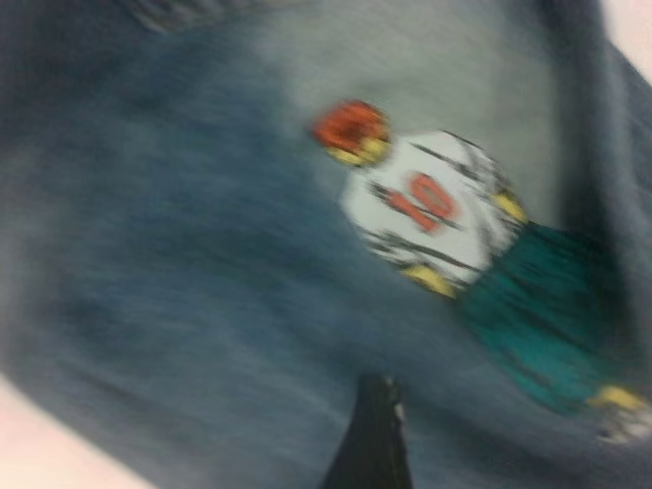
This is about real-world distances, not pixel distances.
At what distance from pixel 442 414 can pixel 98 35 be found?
19.0 cm

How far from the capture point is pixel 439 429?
0.22 m

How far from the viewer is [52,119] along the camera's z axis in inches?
9.24

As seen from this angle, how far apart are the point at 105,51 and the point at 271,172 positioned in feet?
0.26

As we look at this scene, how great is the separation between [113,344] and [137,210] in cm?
5.0

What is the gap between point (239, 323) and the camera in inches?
8.87

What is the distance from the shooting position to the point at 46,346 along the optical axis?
0.740 ft

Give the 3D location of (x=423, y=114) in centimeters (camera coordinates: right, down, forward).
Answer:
(3.8, -5.1, 23.2)

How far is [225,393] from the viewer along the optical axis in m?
0.22

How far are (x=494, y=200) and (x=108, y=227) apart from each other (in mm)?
142

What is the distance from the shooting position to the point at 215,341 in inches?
8.83

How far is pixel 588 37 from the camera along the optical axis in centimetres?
23.3

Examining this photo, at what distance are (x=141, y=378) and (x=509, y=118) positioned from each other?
165 mm

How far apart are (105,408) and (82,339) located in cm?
2.6

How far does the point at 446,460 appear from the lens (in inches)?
8.61

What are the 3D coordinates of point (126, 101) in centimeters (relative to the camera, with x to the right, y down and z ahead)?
(-7.3, -5.6, 23.5)

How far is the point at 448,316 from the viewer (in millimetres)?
226

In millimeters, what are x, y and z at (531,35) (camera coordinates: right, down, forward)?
(79, -81, 234)
